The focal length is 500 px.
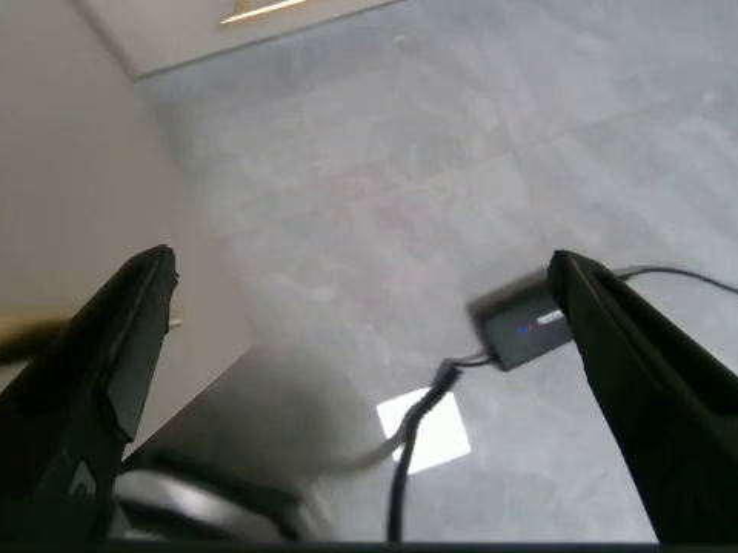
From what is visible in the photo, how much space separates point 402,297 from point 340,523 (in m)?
0.342

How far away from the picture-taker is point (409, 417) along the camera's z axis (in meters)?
0.742

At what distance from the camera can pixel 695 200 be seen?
0.806m

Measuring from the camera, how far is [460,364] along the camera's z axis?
749mm

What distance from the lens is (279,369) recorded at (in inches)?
28.61

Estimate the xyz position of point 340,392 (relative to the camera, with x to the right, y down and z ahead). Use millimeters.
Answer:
(-43, 168, 735)

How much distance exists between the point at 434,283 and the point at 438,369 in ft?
0.412

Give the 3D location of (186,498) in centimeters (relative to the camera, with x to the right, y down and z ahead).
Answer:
(-18.0, 22.0, 48.6)

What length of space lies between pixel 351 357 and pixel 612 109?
56.0 cm

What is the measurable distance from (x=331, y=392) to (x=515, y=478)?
0.297 m

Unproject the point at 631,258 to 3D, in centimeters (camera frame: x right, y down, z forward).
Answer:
(38.7, -2.6, 78.2)

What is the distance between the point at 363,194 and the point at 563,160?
1.031ft

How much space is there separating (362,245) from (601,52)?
49.6 centimetres

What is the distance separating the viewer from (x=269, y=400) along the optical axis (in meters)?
0.727

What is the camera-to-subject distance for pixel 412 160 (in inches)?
30.42

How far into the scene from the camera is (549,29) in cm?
82.7

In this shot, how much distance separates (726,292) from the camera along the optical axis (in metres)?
0.797

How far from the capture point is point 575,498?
0.765m
